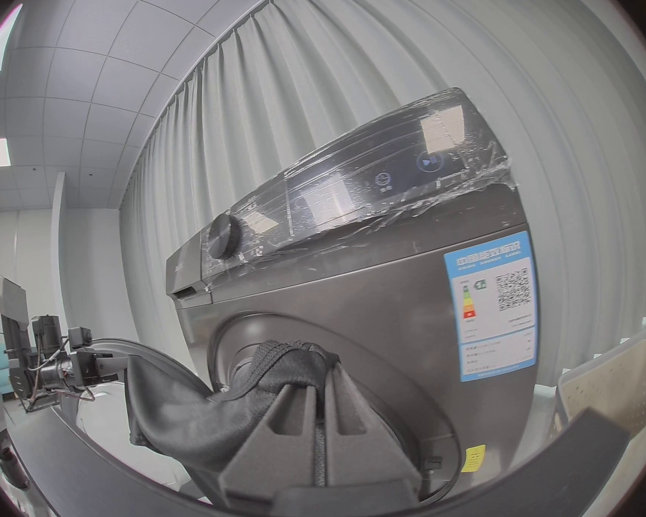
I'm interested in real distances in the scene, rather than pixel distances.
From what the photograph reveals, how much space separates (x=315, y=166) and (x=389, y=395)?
24.0 centimetres

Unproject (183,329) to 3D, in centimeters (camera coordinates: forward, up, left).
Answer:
(37.2, -16.5, 32.1)

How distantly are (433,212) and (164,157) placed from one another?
2.354 meters

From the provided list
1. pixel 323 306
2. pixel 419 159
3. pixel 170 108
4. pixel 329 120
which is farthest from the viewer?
pixel 170 108

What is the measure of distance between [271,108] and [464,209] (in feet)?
3.689

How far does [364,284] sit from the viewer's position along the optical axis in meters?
0.162

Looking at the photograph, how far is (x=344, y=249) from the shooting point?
166mm

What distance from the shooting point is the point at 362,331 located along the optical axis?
0.553 feet

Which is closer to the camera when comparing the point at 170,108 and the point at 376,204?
the point at 376,204

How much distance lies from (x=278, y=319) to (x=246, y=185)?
92.5 cm

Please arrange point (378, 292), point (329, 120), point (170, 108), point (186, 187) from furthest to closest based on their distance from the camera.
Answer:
point (170, 108) → point (186, 187) → point (329, 120) → point (378, 292)

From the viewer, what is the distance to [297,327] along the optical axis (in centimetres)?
21.0

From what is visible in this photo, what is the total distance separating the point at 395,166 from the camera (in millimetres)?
136

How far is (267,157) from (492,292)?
1.014 meters

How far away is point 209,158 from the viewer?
1.059 meters

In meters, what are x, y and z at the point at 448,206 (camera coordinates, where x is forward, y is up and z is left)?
(0.124, 0.038, -0.091)

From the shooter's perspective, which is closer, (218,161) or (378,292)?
(378,292)

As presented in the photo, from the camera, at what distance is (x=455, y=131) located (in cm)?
11.2

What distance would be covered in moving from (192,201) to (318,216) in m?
1.400

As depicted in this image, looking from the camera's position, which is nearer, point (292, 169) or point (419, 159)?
point (419, 159)

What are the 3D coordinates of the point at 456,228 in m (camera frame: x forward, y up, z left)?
(0.125, 0.022, -0.097)

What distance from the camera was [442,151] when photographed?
0.385 feet

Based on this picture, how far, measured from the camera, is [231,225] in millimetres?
220
